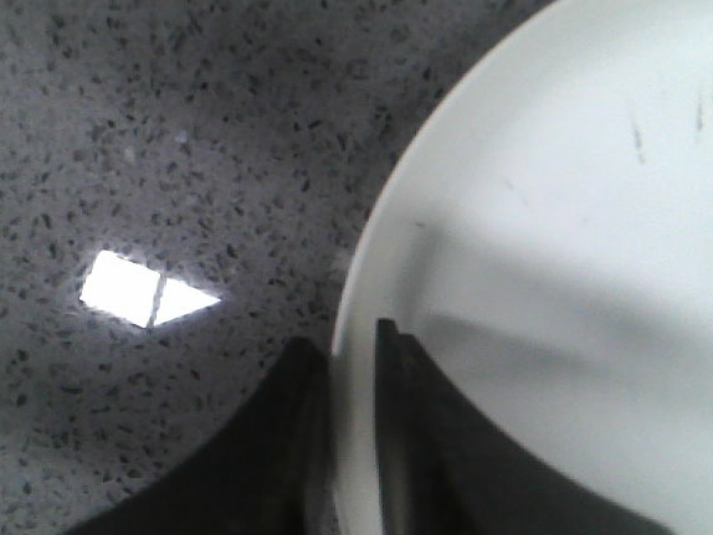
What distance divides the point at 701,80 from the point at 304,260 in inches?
3.76

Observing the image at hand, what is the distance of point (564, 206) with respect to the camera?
13.6cm

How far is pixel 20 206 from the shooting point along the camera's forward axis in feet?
0.408

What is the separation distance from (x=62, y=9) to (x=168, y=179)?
0.040 metres

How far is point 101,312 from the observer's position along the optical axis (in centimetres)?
12.8

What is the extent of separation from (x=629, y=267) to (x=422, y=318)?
0.048 m

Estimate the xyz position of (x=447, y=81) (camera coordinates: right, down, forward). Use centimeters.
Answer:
(1.9, -4.0, 12.9)

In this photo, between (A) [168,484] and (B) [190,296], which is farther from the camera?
(B) [190,296]

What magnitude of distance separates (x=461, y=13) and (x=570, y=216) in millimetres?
50

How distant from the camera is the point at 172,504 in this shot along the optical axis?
2.55 inches

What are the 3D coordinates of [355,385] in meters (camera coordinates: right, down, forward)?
(0.000, 0.025, 0.132)

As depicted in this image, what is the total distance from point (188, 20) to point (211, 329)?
0.211 feet

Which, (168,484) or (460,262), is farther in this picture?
(460,262)

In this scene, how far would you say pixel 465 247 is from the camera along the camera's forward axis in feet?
0.443

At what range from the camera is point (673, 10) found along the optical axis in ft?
0.428

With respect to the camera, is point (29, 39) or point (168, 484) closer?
point (168, 484)

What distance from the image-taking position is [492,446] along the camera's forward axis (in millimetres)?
81

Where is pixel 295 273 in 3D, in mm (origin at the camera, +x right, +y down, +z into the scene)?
(-13, 1, 130)

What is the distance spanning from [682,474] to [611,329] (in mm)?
37

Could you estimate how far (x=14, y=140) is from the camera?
4.84 inches

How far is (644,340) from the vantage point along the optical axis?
0.460ft
